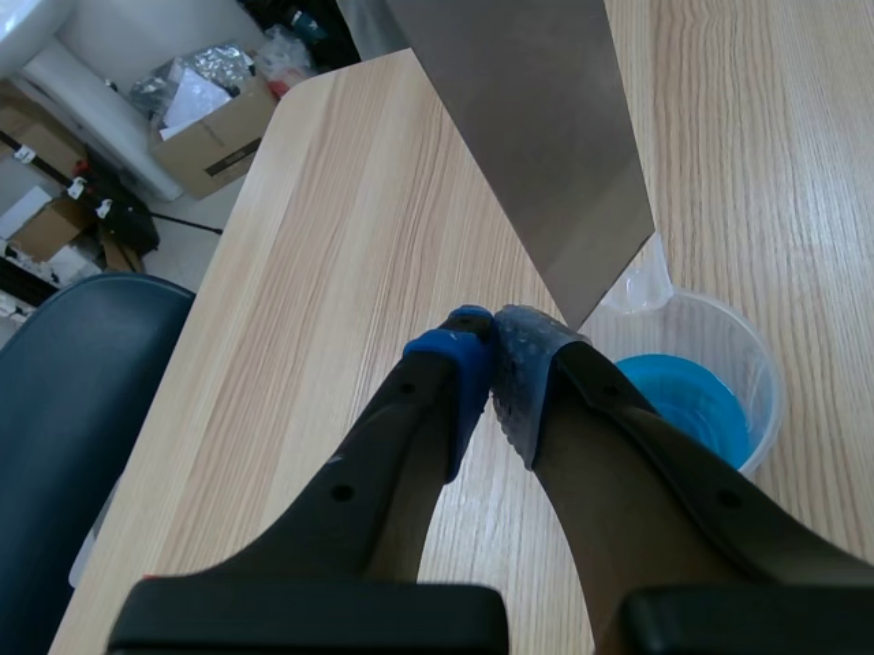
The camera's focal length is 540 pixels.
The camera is 29.0 centimeters above the table.
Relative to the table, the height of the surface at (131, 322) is 2.2 centimeters.
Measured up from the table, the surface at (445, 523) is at 0.0 centimeters.
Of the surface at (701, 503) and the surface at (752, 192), the surface at (752, 192) is lower.
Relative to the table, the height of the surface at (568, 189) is 19.2 centimeters.
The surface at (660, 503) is 21.3 centimeters above the table.
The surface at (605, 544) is 19.6 centimeters above the table.
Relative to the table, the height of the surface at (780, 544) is 21.8 centimeters.
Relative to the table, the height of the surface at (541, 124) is 21.3 centimeters.
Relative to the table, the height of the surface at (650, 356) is 3.8 centimeters.
